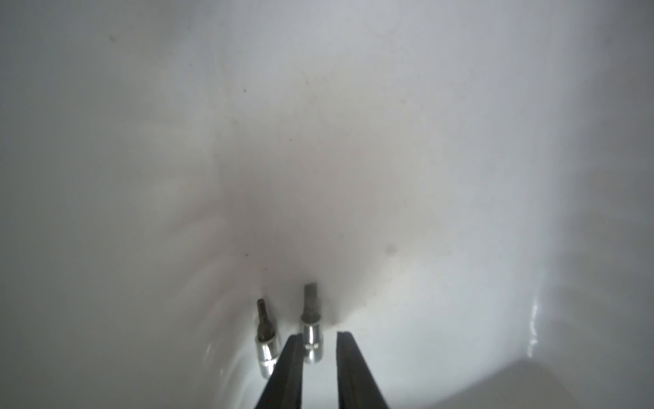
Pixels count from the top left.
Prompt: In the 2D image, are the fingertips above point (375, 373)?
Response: yes

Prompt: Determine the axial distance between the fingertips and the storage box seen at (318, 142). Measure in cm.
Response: ~2.8 cm

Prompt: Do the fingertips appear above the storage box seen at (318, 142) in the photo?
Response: no

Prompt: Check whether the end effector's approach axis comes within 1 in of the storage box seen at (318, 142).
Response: no

